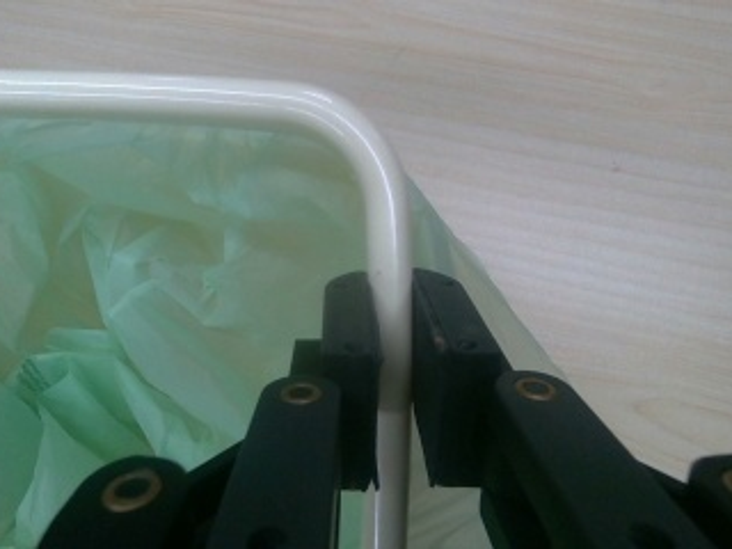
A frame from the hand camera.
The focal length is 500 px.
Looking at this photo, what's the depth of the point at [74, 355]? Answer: 167 mm.
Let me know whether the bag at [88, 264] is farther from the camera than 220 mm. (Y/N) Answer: N.
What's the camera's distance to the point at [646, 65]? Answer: 269 mm.
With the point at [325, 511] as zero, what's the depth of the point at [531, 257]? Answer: 212 mm.
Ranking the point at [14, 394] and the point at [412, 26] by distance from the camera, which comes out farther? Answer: The point at [412, 26].
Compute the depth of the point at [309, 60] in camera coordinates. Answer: 284 mm.
